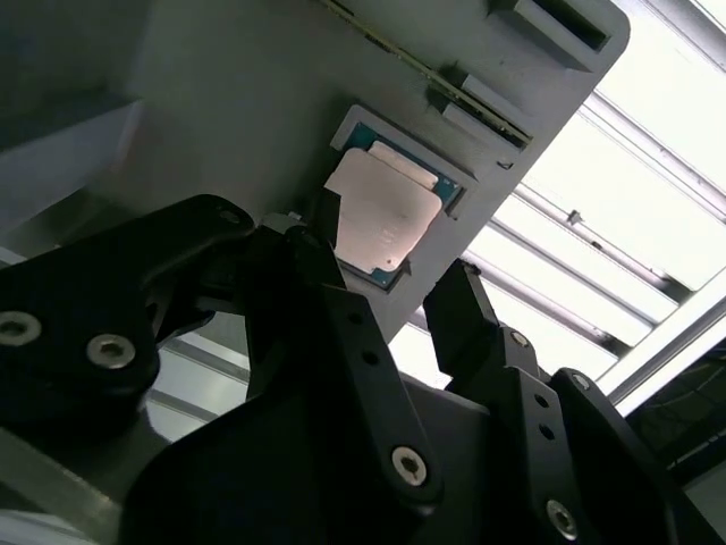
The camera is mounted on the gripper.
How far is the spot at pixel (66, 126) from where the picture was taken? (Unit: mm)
Maybe 129 millimeters.
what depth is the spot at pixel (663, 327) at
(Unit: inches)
Somewhere near 9.0 inches.
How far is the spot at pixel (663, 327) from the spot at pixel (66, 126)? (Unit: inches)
I'd say 10.6 inches.
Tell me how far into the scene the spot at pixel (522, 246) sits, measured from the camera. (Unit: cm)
It's roughly 20.6 centimeters from the lens.
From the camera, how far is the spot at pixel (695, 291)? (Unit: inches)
The camera is 8.6 inches from the spot at pixel (695, 291).
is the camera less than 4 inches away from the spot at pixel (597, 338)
No.
